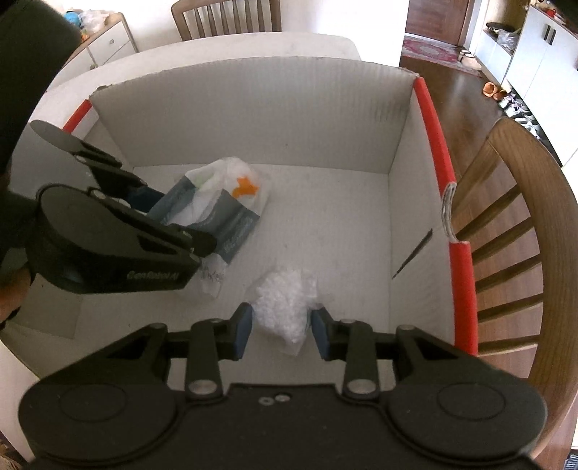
### How far back is the point at (389, 64) relative to the point at (134, 442), as seen by the camera?
92.6 cm

### Can you tell how far the point at (258, 354) is from the camera?
17.4 cm

### does the camera sit more than 15 cm from the point at (490, 208)
yes

### How far is the point at (389, 64) located from the point at (258, 354)?
130.9 cm

### Which of these two is further from the camera: the point at (259, 378), the point at (247, 161)?
the point at (247, 161)

### How far does the point at (247, 161) sit from the point at (134, 442)?
23.6 cm

### What's the distance from my viewpoint to the point at (379, 73)?
14.2 cm

